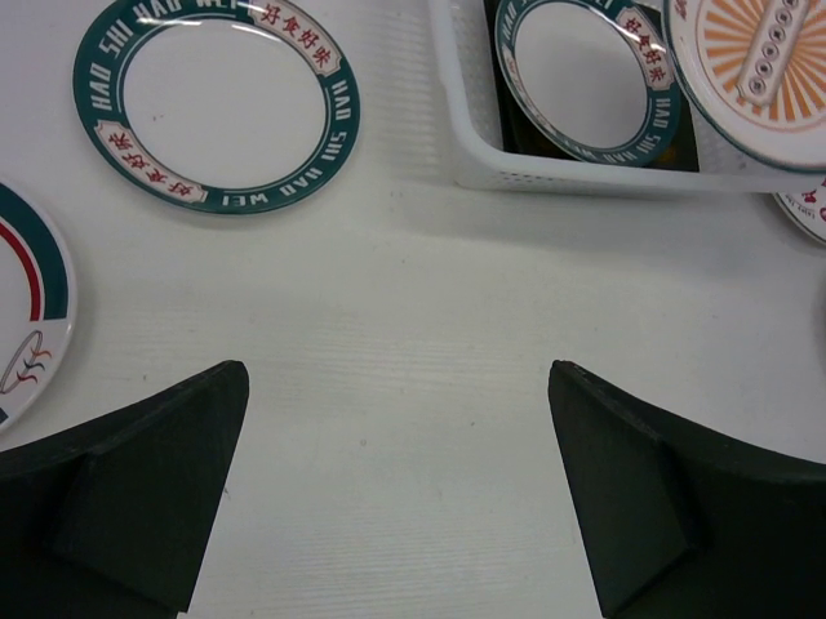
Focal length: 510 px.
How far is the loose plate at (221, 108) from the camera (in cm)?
35.3
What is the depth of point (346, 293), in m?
0.38
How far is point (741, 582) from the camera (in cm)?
6.7
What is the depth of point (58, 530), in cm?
7.1
